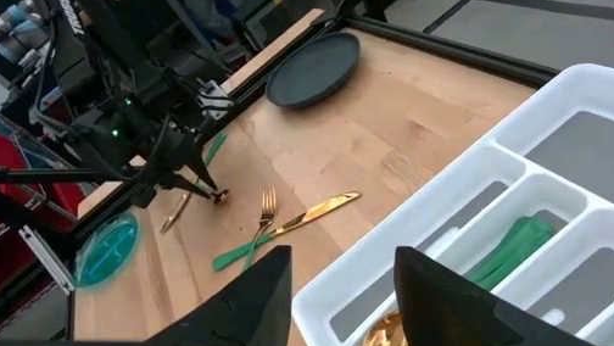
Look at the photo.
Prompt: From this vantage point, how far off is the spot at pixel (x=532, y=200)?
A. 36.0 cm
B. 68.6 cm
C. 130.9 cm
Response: A

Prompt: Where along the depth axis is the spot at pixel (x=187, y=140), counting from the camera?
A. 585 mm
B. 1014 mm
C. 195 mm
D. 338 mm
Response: A

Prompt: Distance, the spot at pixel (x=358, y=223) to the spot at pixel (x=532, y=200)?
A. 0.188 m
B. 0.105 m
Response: A

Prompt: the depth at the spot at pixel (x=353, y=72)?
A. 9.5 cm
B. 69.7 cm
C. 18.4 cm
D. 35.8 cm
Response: B

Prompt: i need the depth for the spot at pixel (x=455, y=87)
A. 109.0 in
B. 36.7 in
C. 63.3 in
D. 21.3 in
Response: D

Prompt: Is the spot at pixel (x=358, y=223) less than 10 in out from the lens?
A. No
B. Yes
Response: A

